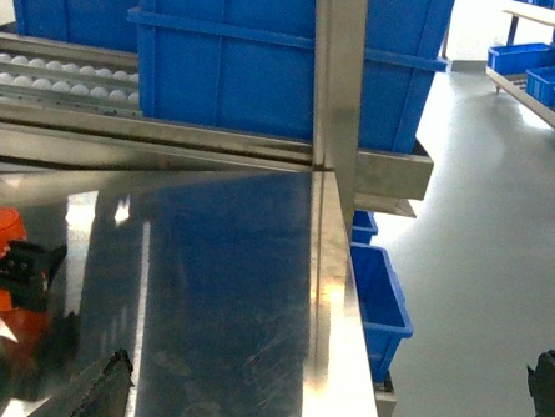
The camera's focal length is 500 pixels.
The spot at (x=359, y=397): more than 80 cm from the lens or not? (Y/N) N
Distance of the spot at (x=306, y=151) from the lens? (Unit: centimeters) about 78.7 cm
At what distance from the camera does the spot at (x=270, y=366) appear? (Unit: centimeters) about 38.3 cm
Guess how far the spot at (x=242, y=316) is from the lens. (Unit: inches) about 17.3 in
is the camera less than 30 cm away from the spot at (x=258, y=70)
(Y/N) N
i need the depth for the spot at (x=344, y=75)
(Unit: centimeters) about 69.0 cm
